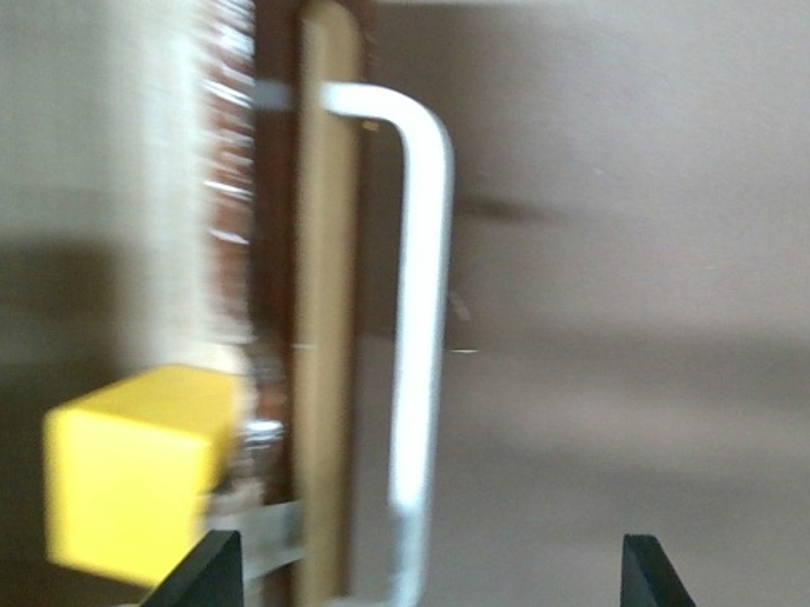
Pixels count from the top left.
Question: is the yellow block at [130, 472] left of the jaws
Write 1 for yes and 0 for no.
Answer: 1

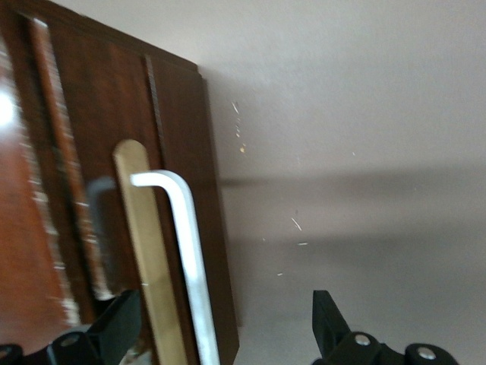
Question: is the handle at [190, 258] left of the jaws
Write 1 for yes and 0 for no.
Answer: 1

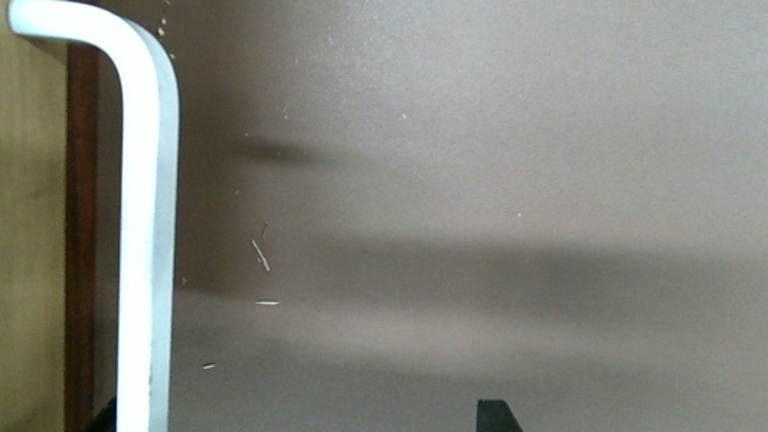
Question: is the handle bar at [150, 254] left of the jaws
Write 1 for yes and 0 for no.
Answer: 1

